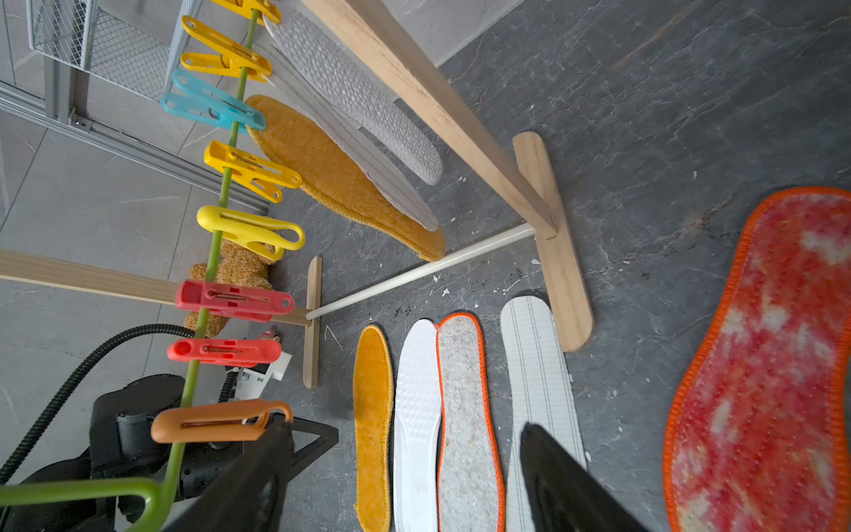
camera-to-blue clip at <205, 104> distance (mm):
181
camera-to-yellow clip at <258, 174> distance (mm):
195
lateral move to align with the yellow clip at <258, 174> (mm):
left: 101
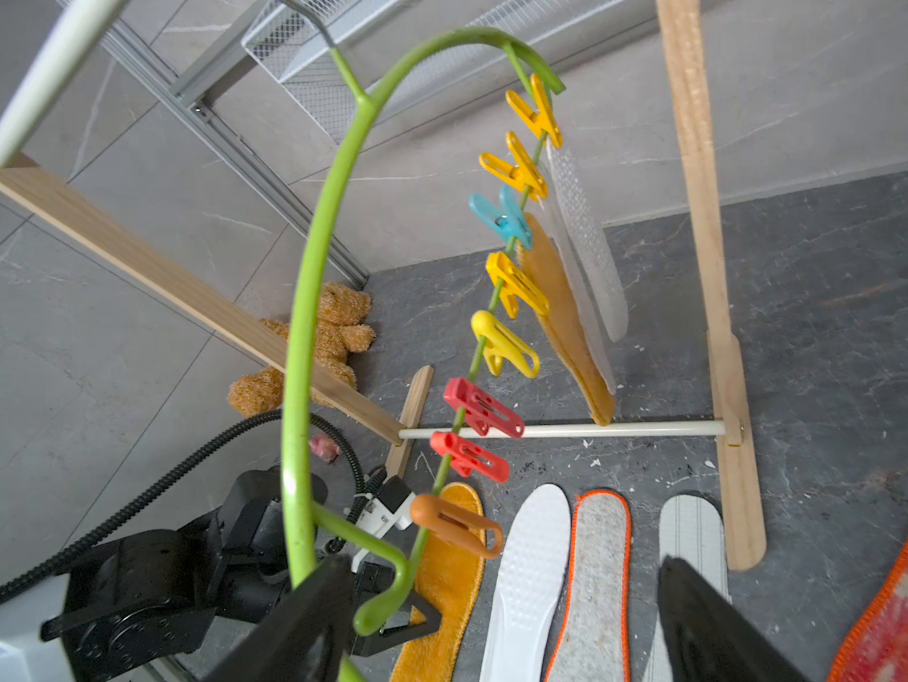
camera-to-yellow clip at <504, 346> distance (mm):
242
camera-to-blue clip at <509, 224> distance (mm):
262
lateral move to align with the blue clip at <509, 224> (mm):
left: 3
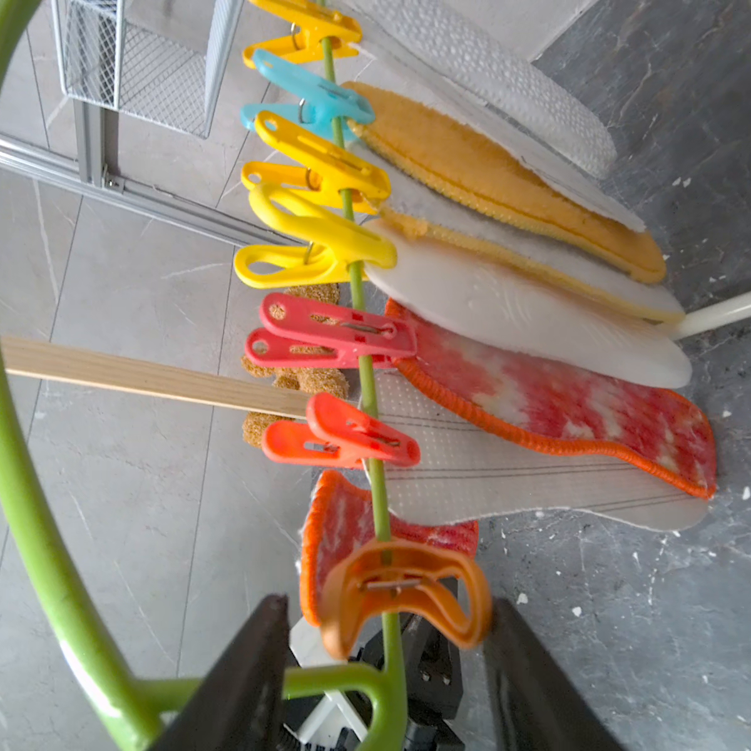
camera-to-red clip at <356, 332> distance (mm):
137
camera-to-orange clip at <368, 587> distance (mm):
93
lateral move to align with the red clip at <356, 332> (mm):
left: 12
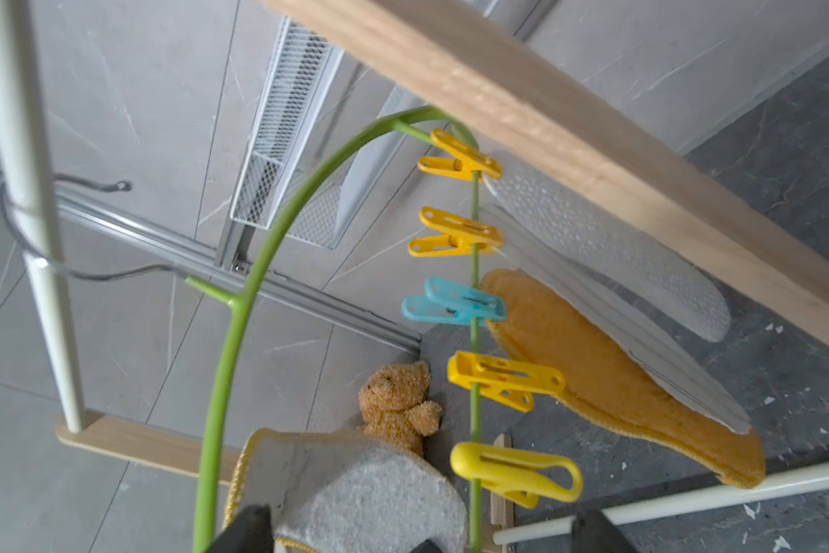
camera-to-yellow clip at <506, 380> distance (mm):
213
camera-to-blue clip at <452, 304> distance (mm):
225
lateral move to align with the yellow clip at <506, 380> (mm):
right: 36
